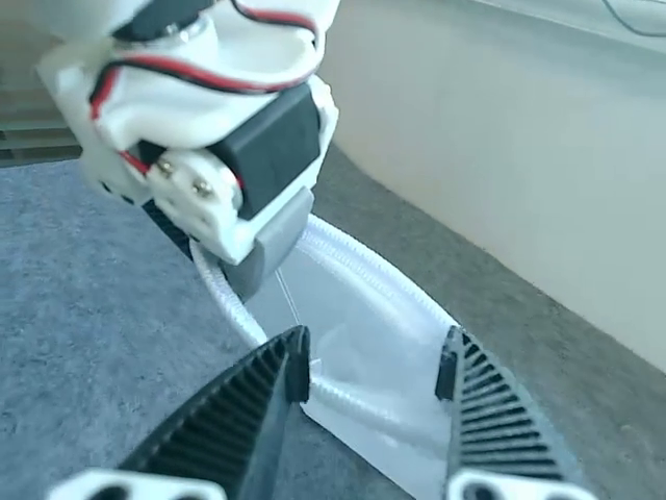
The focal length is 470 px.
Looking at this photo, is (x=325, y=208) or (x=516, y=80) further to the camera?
(x=325, y=208)

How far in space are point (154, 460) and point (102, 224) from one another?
1.437 ft

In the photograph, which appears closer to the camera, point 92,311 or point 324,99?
point 324,99

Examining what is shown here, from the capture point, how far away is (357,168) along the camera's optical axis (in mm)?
669

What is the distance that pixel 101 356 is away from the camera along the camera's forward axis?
13.05 inches

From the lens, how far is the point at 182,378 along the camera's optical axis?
328 mm

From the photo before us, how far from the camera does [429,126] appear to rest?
0.555 meters

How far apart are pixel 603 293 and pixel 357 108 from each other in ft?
1.236

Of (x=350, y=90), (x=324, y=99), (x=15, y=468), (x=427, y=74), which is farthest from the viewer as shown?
(x=350, y=90)

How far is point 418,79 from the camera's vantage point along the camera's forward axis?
548 millimetres

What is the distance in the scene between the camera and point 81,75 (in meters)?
0.098

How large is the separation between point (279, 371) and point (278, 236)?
0.039 metres

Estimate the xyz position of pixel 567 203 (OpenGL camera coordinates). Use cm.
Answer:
(21.5, 4.5, -45.4)

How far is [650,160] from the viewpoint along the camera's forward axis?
0.391 metres

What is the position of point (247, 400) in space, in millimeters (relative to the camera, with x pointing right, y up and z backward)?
(-20, -31, -97)

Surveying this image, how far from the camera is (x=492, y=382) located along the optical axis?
10.2 centimetres

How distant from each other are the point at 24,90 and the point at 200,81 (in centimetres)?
61.7
